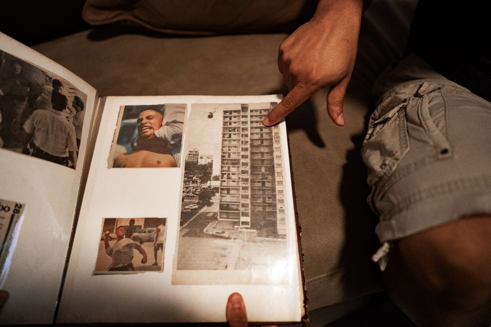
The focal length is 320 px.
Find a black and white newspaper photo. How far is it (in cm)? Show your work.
Pixel: (232, 191)
Edge pixels: (225, 278), (231, 104)
Span in pixels = √((231 − 225)² + (278 − 104)²) = 174 px
Physical span ≈ 21.1 cm
Distance = focal length × physical span ÷ span in pixels = 320 × 21.1 ÷ 174 = 38.8 cm
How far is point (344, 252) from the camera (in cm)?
39.4
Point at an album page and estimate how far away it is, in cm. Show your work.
Pixel: (186, 215)
Edge pixels: (113, 321), (270, 95)
Span in pixels = √((270 − 113)² + (321 − 95)²) = 275 px
Physical span ≈ 32.1 cm
Distance = focal length × physical span ÷ span in pixels = 320 × 32.1 ÷ 275 = 37.4 cm
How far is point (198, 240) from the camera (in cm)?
36.0
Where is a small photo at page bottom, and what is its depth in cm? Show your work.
Pixel: (131, 245)
Edge pixels: (97, 256), (166, 234)
Span in pixels = √((166 − 97)² + (256 − 234)²) = 72 px
Physical span ≈ 8.2 cm
Distance = focal length × physical span ÷ span in pixels = 320 × 8.2 ÷ 72 = 36.4 cm
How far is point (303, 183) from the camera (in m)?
0.430
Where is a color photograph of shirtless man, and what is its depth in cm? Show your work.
Pixel: (149, 137)
Edge pixels: (112, 165), (184, 109)
Span in pixels = √((184 − 112)² + (165 − 109)²) = 91 px
Physical span ≈ 12.0 cm
Distance = focal length × physical span ÷ span in pixels = 320 × 12.0 ÷ 91 = 42.2 cm
